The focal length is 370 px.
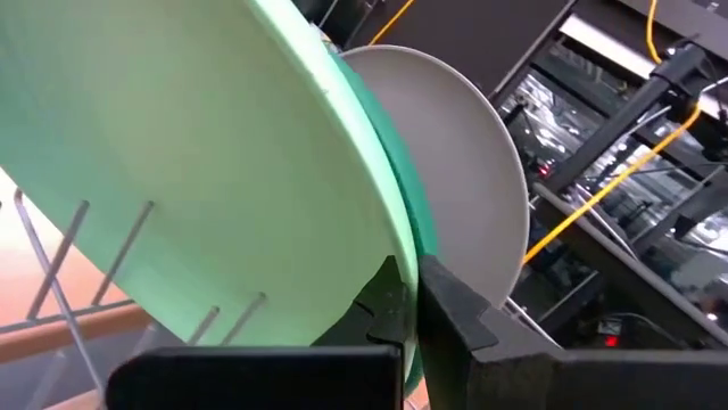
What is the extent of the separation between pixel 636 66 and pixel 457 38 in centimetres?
135.4

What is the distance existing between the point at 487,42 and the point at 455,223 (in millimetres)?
3229

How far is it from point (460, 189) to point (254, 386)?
26.0 cm

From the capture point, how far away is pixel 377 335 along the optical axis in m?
0.061

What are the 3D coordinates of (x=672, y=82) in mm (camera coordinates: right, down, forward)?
(645, -265, 767)

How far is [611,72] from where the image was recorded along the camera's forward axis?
282.5cm

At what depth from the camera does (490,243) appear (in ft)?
0.902

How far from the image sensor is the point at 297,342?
154mm

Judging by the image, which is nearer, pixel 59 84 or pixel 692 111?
pixel 59 84

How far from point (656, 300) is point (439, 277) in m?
0.891

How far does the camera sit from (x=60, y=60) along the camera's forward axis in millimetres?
133

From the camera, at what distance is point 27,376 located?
220 millimetres

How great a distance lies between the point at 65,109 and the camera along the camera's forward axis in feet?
0.476

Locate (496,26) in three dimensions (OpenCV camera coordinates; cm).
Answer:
(107.0, -149.8, 301.4)

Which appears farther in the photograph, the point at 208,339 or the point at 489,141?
the point at 489,141

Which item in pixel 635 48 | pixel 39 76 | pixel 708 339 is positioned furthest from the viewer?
pixel 635 48

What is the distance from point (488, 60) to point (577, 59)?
707 millimetres

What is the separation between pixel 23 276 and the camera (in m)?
0.259

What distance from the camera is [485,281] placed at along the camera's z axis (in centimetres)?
27.7

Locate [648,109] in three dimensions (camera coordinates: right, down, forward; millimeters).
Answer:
(633, -221, 816)

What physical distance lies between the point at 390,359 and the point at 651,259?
11.785ft

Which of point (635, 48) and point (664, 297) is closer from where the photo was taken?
point (664, 297)

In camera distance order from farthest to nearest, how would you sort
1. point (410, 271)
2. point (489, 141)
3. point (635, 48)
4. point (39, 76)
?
point (635, 48), point (489, 141), point (39, 76), point (410, 271)
